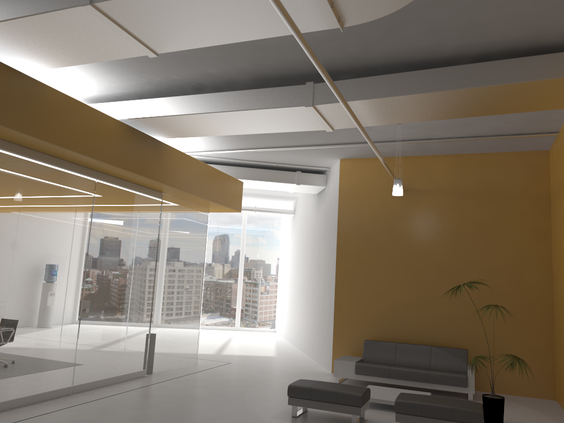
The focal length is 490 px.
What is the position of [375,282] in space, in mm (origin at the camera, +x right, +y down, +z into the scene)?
(1901, 1452, 9943)

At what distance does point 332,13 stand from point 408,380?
645 centimetres

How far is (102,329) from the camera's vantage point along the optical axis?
7.59 m

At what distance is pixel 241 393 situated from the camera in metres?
7.68

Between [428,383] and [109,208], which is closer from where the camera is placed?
[109,208]

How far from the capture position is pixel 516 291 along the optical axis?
8.99 m

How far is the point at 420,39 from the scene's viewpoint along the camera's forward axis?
544 centimetres

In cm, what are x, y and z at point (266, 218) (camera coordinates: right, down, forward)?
(-59, 26, 1841)

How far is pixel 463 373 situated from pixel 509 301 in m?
1.61

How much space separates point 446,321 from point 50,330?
22.5ft

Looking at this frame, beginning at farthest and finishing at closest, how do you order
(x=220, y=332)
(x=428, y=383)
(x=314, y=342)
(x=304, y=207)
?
(x=220, y=332), (x=304, y=207), (x=314, y=342), (x=428, y=383)

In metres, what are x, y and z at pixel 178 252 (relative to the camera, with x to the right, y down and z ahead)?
(-2.03, 0.80, 9.53)

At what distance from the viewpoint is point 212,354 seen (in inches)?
454

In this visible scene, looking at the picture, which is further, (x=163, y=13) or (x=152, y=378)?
(x=152, y=378)

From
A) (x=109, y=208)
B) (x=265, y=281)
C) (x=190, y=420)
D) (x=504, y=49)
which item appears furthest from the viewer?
(x=265, y=281)

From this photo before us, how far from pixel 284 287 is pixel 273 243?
7.10ft

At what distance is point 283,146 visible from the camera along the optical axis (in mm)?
9936

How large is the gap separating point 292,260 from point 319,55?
10289mm

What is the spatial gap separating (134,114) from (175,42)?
8.44 feet

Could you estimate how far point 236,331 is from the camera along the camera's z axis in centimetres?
1728

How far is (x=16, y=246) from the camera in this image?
6.17 meters

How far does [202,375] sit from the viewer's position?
8920mm

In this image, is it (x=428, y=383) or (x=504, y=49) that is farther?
(x=428, y=383)
